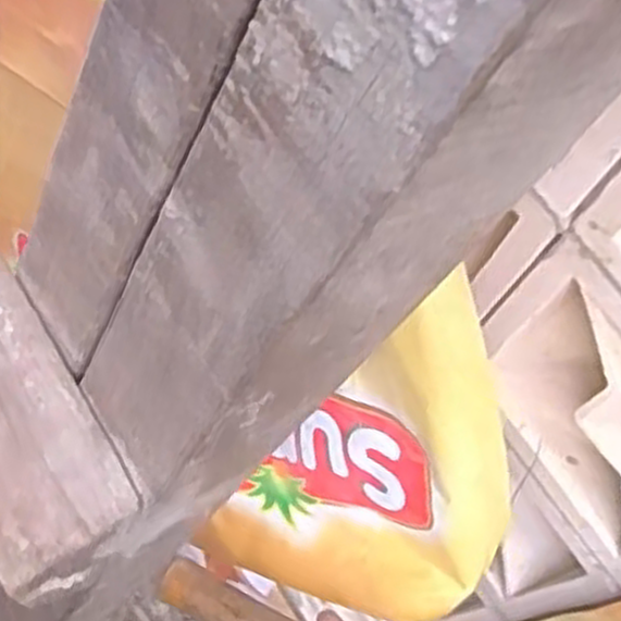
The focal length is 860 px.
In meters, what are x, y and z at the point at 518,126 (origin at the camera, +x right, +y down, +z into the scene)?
(0.031, -0.028, 0.142)

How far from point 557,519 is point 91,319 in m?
0.530

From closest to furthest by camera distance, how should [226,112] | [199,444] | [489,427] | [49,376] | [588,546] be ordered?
1. [226,112]
2. [199,444]
3. [49,376]
4. [489,427]
5. [588,546]

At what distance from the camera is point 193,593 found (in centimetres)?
54.1

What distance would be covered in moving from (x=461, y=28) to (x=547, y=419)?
1.870 ft

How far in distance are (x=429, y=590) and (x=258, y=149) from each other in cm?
43.7

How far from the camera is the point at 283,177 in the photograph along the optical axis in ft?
0.495

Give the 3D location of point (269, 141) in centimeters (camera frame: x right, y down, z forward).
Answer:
(-0.8, -2.9, 15.1)

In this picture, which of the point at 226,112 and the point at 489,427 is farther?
the point at 489,427

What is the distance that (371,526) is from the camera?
1.823 ft

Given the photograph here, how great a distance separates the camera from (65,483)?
0.218m

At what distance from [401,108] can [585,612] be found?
64.3 centimetres

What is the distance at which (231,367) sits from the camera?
0.583 feet

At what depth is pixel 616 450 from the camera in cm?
59.4

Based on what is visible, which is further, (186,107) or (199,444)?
(199,444)

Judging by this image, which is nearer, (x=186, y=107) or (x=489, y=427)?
(x=186, y=107)

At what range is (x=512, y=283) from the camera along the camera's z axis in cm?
57.6

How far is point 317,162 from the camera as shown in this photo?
0.145 metres

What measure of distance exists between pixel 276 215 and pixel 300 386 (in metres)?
0.057

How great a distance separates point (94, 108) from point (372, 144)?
79mm

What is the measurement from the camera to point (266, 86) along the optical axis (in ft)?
0.482

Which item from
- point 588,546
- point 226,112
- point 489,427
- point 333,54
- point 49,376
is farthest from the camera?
point 588,546

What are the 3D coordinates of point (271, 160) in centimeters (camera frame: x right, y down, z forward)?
(-0.8, -2.6, 15.2)
